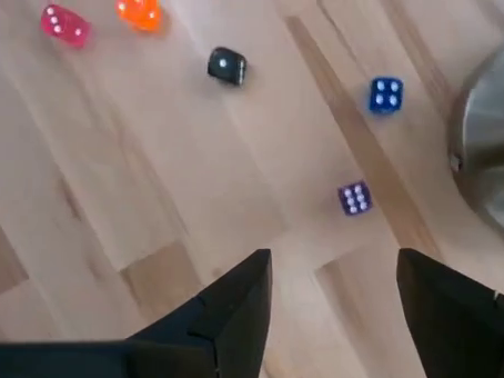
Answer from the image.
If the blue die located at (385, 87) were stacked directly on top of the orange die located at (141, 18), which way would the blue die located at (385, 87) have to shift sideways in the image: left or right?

left

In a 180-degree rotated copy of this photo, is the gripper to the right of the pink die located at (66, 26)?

no

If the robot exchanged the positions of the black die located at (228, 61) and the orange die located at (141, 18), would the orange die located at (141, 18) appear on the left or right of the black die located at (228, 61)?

right

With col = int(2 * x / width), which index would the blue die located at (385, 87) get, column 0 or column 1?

column 1

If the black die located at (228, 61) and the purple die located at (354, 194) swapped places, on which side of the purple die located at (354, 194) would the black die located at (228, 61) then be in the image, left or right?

right

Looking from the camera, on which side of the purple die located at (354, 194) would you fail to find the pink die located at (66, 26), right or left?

right

